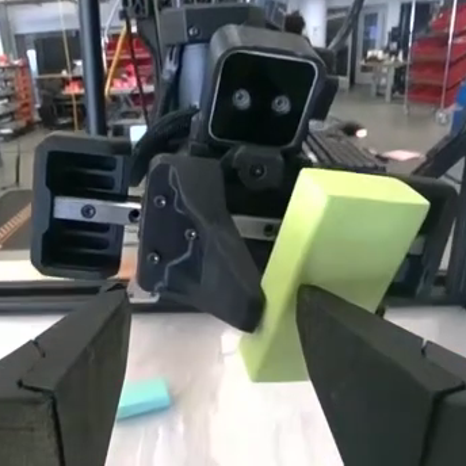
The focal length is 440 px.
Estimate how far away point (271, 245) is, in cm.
20.4
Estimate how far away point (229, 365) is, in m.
0.49
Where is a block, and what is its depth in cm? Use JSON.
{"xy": [335, 268], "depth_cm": 10.9}
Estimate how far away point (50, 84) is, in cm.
521.6
